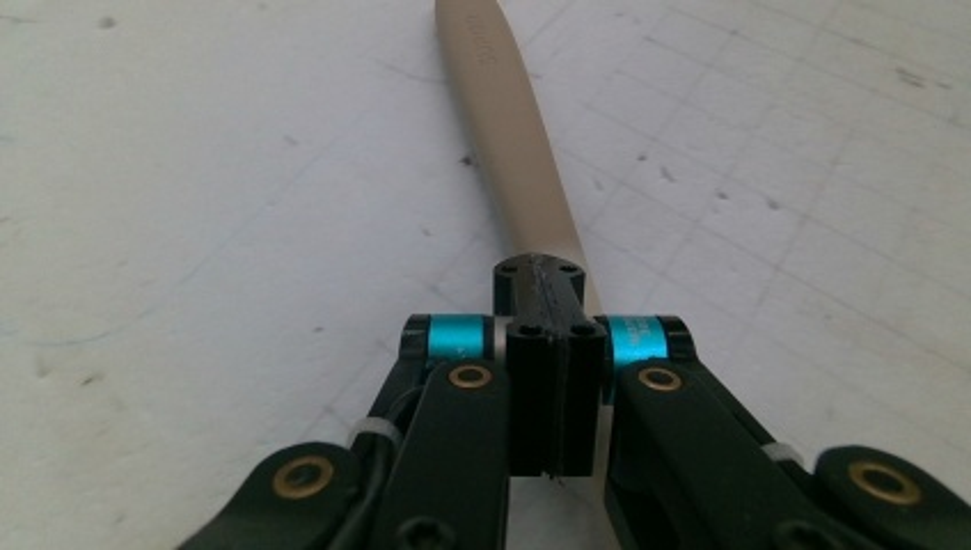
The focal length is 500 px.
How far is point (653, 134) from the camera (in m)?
0.154
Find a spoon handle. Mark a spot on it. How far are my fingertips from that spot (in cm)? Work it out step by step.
Where the fingertips would meet: pixel (527, 307), depth ≈ 11.4 cm
Spoon handle: pixel (511, 127), depth ≈ 14.3 cm
Forward = object depth - fingertip depth = 14.3 - 11.4 = 2.9 cm
Right of the fingertips ≈ -0.2 cm
Down from the fingertips ≈ -5.0 cm
Distance = √(forward² + right² + down²) = √(2.9² + (-0.2)² + (-5.0)²) = 5.8 cm
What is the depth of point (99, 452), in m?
0.117
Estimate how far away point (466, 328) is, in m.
0.077
